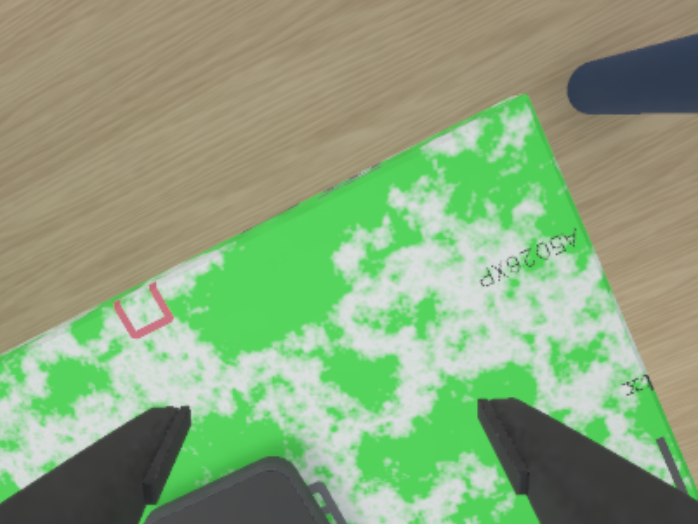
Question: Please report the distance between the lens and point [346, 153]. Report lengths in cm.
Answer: 110.8 centimetres, roughly.

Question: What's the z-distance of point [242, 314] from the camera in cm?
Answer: It's about 22.0 centimetres away.

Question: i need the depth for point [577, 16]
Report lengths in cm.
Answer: Looks like 103.8 centimetres.

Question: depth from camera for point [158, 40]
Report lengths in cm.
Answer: Around 107.6 centimetres.

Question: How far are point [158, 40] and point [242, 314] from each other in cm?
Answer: My estimate is 99.8 centimetres.

